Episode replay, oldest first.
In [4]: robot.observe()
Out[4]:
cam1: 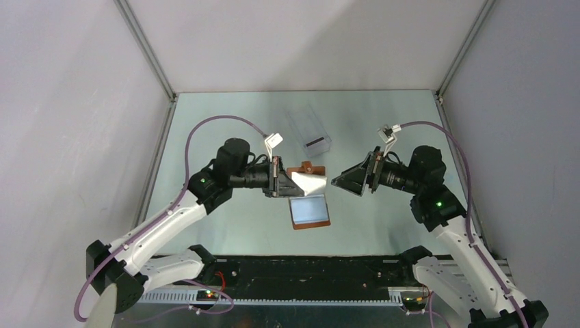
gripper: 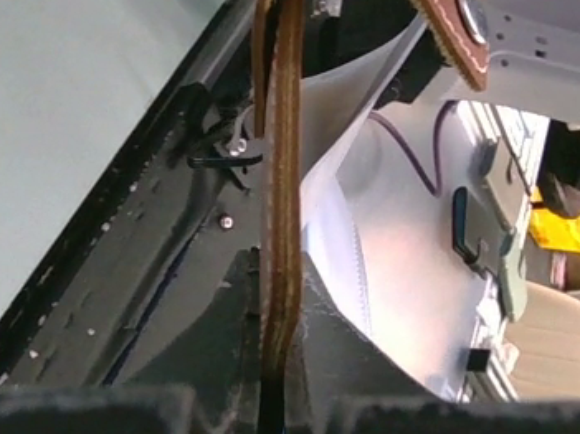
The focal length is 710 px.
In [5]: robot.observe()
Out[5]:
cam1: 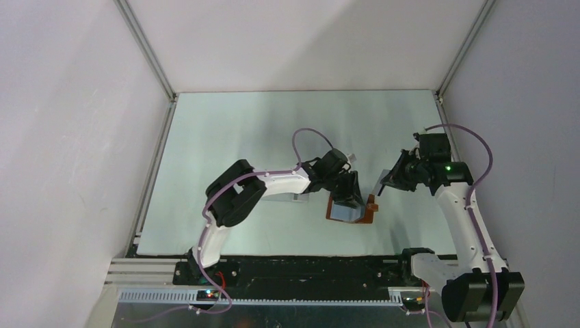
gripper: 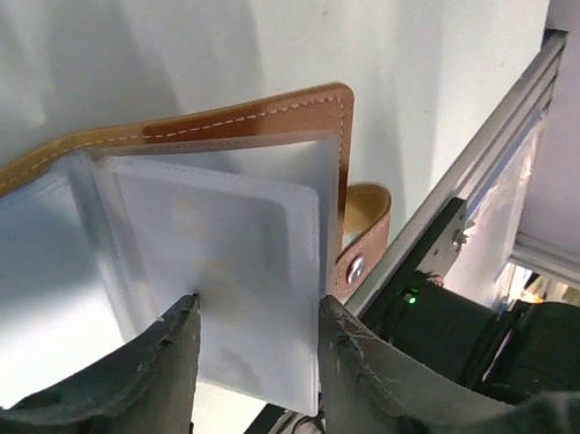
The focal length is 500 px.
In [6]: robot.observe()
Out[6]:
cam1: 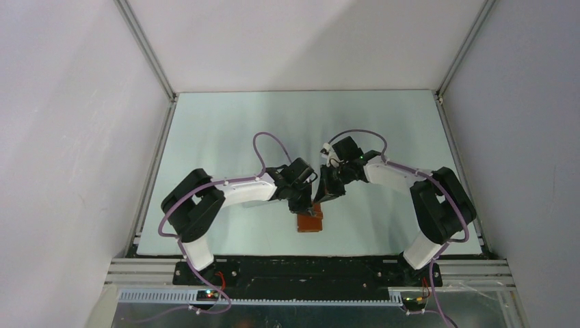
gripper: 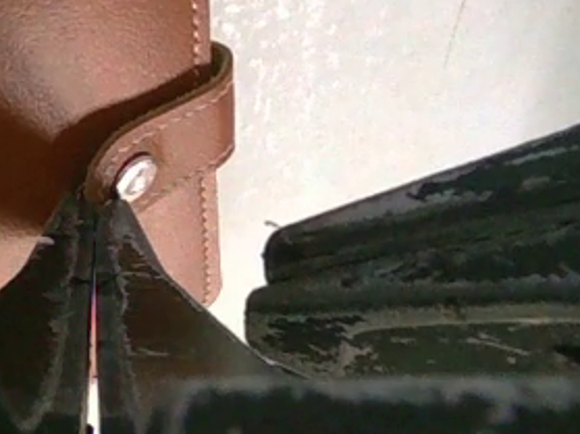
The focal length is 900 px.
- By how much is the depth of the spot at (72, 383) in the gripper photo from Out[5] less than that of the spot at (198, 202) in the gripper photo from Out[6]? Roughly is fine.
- 9 centimeters
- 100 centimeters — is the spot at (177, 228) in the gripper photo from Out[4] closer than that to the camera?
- yep
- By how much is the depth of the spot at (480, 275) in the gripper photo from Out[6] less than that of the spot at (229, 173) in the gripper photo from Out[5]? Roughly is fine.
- 4 centimeters
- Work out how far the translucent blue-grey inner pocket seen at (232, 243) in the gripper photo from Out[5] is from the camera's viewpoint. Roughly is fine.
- 13 centimeters
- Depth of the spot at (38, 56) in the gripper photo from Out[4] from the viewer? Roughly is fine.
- 39 centimeters
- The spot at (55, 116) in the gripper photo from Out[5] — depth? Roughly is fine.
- 12 centimeters
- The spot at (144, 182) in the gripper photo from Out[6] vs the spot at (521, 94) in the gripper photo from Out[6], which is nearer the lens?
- the spot at (144, 182) in the gripper photo from Out[6]
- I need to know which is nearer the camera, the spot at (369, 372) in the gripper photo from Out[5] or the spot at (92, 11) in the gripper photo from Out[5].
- the spot at (369, 372) in the gripper photo from Out[5]
